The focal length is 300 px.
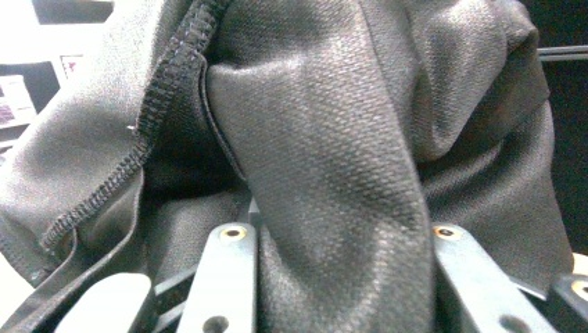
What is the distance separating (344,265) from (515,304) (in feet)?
0.103

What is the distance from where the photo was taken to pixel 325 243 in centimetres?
6.4

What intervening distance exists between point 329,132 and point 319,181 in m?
0.011

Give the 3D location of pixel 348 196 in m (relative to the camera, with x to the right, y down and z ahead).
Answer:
(0.011, 0.006, 0.063)

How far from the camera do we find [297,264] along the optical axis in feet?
0.218

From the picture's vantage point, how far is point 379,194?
61 mm

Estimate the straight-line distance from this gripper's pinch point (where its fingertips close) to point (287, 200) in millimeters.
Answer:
45

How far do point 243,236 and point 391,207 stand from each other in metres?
0.035

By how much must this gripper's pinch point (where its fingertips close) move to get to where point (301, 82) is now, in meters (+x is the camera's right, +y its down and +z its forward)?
(-0.008, -0.026, -0.046)

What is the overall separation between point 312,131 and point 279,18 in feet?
0.098

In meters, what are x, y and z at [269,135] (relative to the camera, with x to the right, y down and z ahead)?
(-0.006, -0.007, 0.072)

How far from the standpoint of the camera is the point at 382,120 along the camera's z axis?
63 millimetres

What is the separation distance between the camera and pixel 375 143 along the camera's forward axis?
0.203ft

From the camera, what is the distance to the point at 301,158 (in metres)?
0.067

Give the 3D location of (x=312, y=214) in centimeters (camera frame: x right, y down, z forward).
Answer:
(0.4, 1.0, 6.7)

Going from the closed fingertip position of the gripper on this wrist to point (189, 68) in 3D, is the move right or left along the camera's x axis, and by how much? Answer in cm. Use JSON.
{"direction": "left", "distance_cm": 3.8}

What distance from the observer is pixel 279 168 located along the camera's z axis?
0.071 m

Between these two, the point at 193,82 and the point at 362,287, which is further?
the point at 193,82

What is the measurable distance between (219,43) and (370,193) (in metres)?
0.056

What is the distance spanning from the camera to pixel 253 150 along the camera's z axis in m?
0.075

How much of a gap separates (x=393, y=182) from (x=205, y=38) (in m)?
0.060

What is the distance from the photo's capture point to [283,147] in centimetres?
7.0
